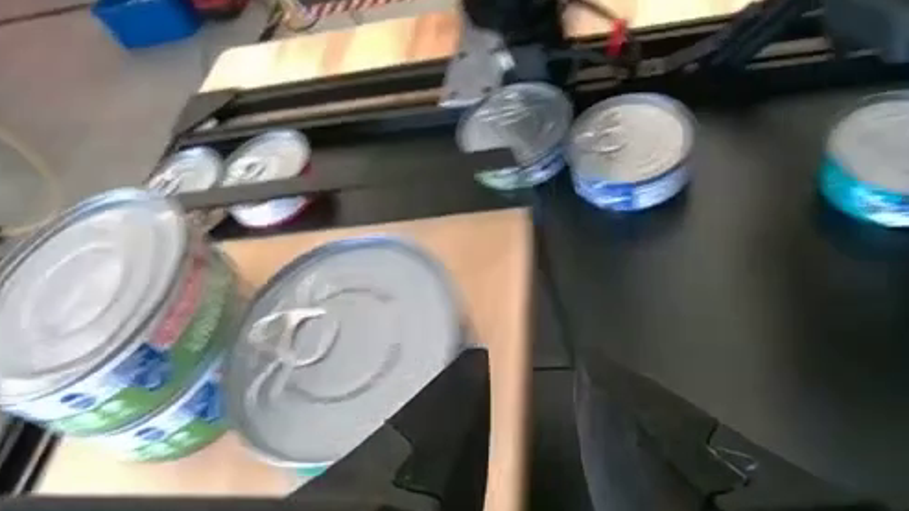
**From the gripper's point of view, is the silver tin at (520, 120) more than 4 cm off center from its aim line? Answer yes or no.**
no

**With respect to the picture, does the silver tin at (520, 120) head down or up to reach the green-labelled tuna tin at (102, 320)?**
down

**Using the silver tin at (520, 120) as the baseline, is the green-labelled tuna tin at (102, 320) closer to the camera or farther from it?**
closer

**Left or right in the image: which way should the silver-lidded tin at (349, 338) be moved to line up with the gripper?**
right

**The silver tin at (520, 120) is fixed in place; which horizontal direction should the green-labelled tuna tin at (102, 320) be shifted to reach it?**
right

